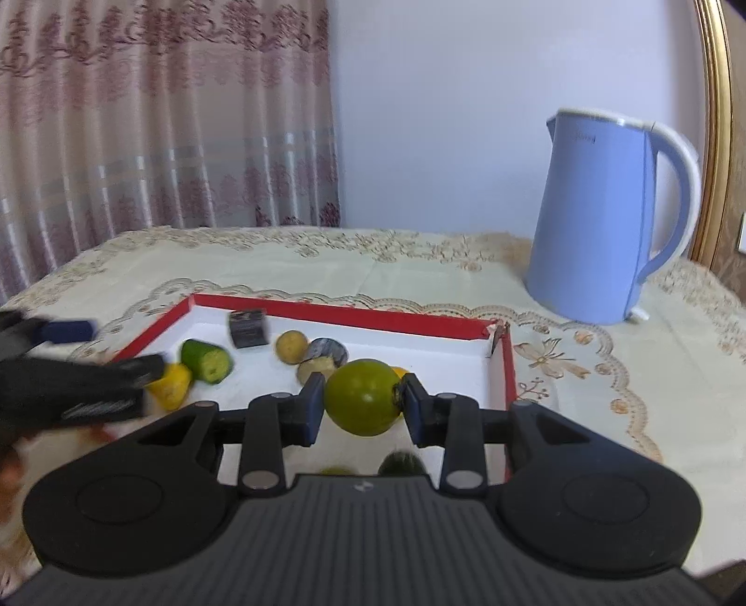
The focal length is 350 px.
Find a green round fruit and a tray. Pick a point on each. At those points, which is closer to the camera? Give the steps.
Green round fruit: at (361, 400), depth ≈ 12.4 cm
Tray: at (508, 373), depth ≈ 22.9 cm
Depths: 12.4 < 22.9
Answer: green round fruit
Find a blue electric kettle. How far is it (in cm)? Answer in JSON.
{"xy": [600, 218], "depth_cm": 29.3}
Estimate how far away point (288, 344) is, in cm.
28.4
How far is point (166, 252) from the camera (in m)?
0.567
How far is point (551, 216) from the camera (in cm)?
34.5
